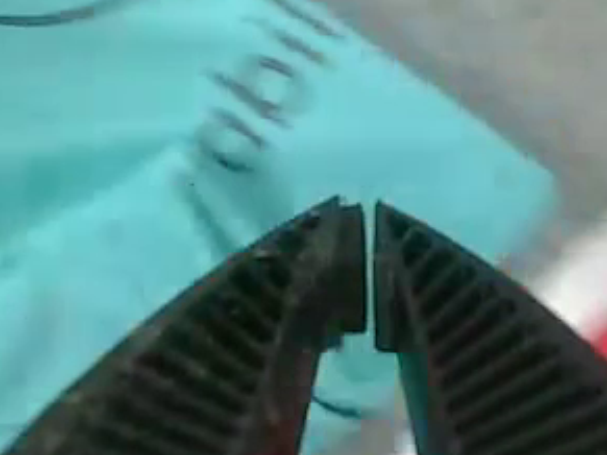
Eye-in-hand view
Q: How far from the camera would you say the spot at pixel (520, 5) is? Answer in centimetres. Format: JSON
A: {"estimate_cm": 21.9}
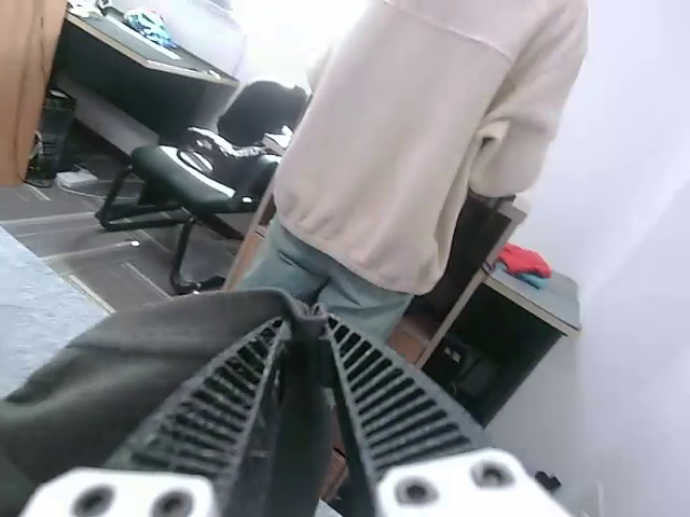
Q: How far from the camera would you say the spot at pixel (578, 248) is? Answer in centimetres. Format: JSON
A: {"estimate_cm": 171.0}
